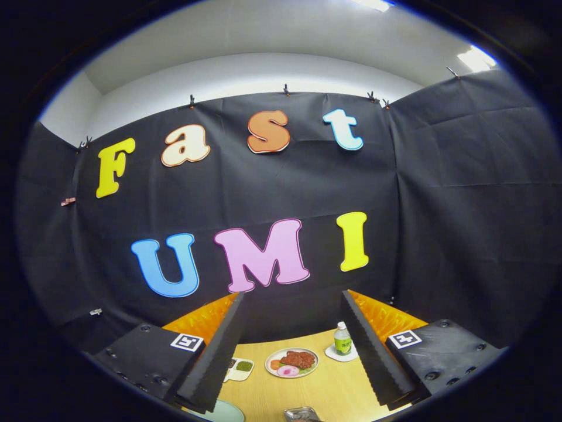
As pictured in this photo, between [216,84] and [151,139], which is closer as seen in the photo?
[151,139]

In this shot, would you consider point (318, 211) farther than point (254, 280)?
Yes

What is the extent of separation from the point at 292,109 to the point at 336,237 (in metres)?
0.775

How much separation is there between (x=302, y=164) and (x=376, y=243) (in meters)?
0.550

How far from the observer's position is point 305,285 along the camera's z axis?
0.758 metres

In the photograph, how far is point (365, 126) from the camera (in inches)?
36.51

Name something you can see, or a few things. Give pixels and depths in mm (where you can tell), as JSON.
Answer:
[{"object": "pale green plate", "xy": [225, 414]}, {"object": "small green bottle", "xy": [342, 340], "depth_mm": 441}, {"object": "little white sauce tray", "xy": [239, 368]}, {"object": "light wooden table", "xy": [337, 390]}]

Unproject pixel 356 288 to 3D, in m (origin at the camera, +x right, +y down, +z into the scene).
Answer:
(0.351, 0.420, 0.788)

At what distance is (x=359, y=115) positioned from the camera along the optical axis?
941 millimetres

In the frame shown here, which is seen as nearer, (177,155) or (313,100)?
(177,155)

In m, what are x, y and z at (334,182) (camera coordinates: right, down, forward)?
(0.239, -0.149, 0.834)

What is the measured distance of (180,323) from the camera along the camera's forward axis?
0.080 m

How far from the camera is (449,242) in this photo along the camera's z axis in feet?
1.927

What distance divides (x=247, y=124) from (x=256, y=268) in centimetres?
74.8

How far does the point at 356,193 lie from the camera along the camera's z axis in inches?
33.16

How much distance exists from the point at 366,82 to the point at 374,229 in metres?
1.396

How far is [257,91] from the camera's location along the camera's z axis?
3.111ft

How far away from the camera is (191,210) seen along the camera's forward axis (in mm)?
731
